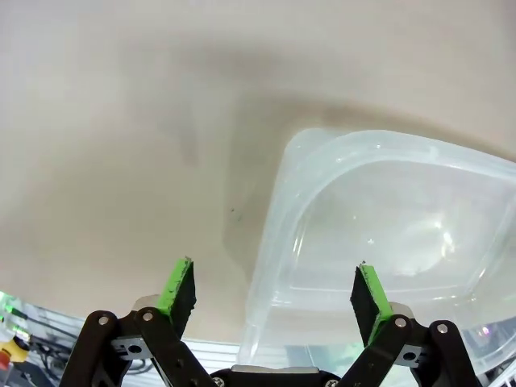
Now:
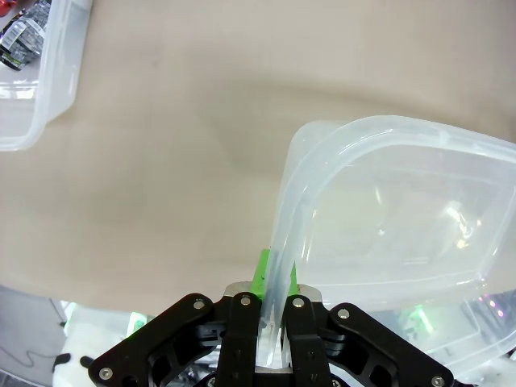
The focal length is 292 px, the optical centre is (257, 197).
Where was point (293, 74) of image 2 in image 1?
out of view
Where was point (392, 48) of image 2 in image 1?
out of view
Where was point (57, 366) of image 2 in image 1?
out of view
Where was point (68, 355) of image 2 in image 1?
out of view
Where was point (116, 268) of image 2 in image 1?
out of view
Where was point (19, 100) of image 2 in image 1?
out of view
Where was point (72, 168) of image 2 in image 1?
out of view
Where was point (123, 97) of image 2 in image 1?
out of view
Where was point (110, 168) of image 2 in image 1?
out of view
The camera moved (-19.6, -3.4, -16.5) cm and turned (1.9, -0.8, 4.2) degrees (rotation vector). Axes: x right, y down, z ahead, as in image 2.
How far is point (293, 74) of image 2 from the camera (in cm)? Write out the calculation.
Same point in image 1: out of view, so can't triangulate
Estimated depth ≈ 27.4 cm
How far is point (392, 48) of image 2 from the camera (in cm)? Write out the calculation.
Same point in image 1: out of view, so can't triangulate
Estimated depth ≈ 26.9 cm
